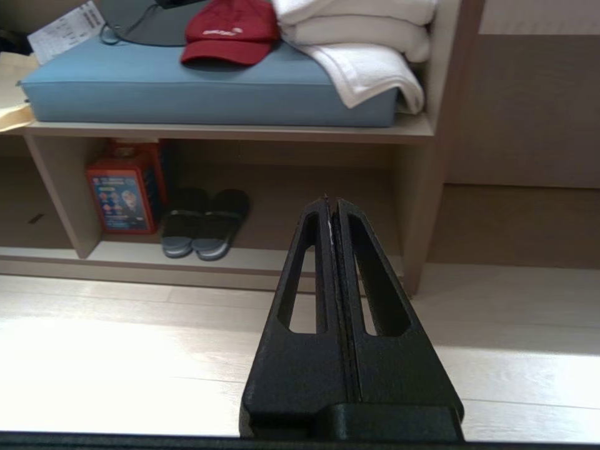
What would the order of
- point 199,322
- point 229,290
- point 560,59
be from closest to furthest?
point 199,322 < point 229,290 < point 560,59

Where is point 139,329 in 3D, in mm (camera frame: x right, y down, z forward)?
(-370, 241, 926)

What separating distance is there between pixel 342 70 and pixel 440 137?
0.213 metres

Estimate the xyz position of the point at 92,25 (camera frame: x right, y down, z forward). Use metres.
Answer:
(-0.577, -0.553, 1.117)

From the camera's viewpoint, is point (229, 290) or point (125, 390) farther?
point (229, 290)

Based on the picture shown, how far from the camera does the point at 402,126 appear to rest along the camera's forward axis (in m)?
0.763

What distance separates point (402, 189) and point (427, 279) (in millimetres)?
238

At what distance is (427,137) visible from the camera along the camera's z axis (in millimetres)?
741

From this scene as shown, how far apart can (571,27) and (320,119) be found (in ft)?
1.339

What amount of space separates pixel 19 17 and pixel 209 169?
680mm

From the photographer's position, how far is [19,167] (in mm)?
1358

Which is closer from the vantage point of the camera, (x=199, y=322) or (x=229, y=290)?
(x=199, y=322)

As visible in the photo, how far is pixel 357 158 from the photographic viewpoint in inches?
51.72

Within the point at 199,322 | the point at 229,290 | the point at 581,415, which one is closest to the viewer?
the point at 581,415

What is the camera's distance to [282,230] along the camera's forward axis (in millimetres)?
1093

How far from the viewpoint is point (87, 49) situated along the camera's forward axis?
0.862 m

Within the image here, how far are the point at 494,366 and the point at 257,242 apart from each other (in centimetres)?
61.1

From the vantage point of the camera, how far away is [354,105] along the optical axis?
720 millimetres

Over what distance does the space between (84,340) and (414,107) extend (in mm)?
864

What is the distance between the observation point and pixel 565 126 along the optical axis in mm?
1222

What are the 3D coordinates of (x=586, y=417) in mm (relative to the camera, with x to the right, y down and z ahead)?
(539, 363, 757)

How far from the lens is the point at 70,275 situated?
41.01 inches

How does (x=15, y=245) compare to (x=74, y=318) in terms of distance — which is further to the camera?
(x=15, y=245)
